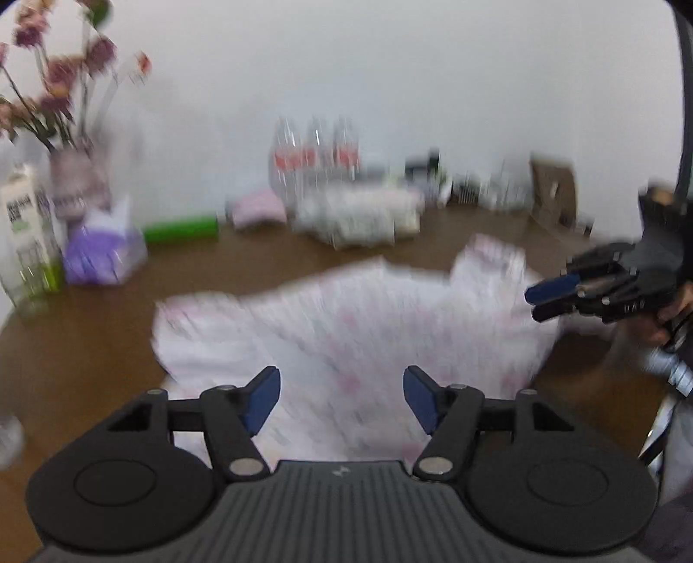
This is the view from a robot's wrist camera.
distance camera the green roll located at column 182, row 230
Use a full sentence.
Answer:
From the lens, the green roll located at column 182, row 230 is about 56.5 cm away.
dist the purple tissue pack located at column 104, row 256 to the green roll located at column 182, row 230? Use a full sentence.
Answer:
The vector from the purple tissue pack located at column 104, row 256 to the green roll located at column 182, row 230 has a length of 18.3 cm.
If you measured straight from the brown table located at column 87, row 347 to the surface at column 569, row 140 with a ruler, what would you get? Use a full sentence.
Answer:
The real-world distance between the brown table located at column 87, row 347 and the surface at column 569, row 140 is approximately 170.9 cm.
